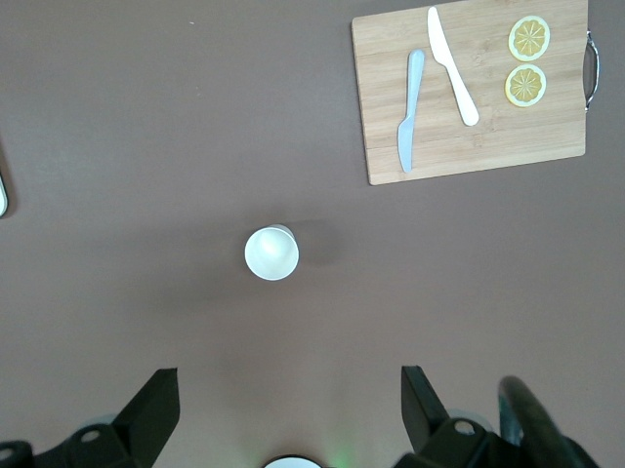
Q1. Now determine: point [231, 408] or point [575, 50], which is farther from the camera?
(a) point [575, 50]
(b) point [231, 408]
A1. (b)

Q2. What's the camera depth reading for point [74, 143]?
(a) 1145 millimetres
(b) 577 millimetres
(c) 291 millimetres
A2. (b)

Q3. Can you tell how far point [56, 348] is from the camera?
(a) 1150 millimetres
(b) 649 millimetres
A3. (b)

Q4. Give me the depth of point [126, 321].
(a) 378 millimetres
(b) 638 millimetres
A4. (b)

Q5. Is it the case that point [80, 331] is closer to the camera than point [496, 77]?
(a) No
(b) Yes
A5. (a)

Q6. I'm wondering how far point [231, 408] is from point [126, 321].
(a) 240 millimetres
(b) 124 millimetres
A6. (a)

